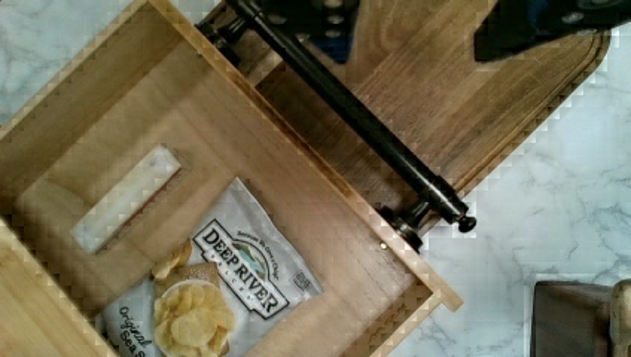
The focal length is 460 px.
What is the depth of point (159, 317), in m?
0.400
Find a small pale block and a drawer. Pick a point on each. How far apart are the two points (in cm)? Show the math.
Small pale block: pixel (127, 197), depth ≈ 41.6 cm
Drawer: pixel (223, 127), depth ≈ 44.9 cm
Offset across the image ≈ 10.4 cm
Depth offset = 44.9 − 41.6 = 3.3 cm
Total distance = √(offset across the image² + depth offset²) = √(10.4² + 3.3²) = 10.9 cm
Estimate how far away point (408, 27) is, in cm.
45.8
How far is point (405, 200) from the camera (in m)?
0.440
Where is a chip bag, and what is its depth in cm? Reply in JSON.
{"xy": [238, 274], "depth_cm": 40.0}
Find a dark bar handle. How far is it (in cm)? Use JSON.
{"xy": [357, 118], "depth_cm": 38.3}
